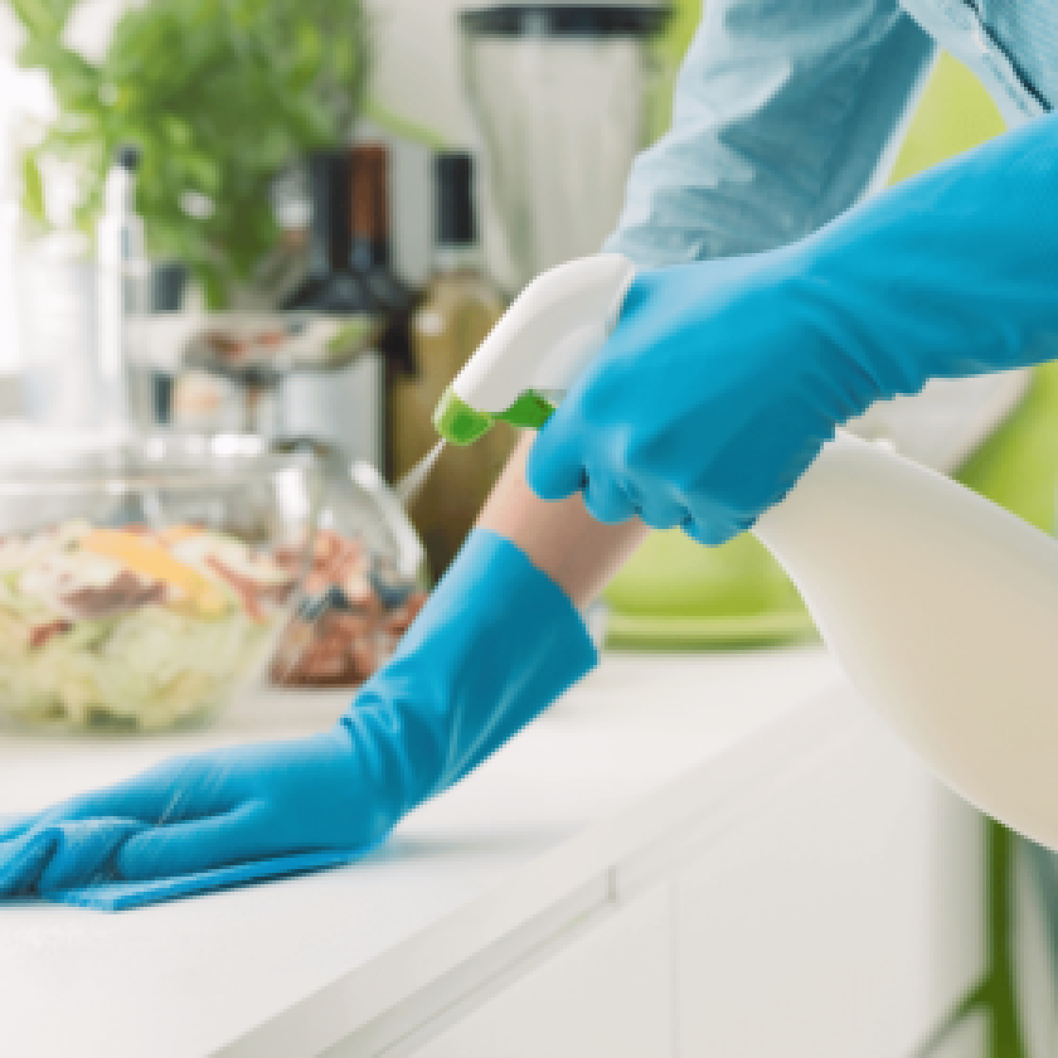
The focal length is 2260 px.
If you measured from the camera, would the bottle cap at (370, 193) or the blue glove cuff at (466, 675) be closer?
The blue glove cuff sits closer.
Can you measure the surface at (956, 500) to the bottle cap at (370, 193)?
Looks like 0.703m.
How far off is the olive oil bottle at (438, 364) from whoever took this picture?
Maybe 1.527m.
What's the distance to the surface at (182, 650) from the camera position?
That's 1.193m.
